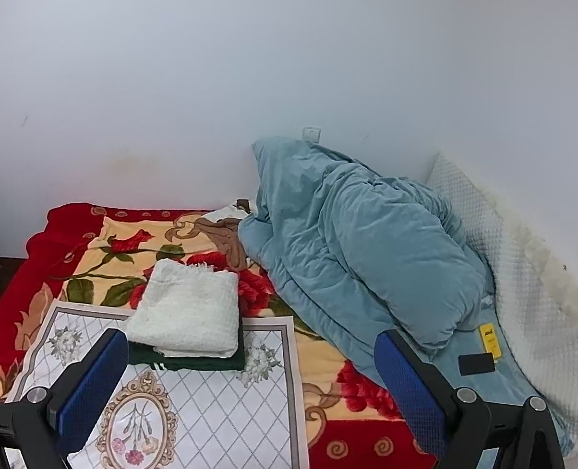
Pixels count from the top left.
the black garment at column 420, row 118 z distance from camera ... Not in view.
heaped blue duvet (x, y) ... column 363, row 247
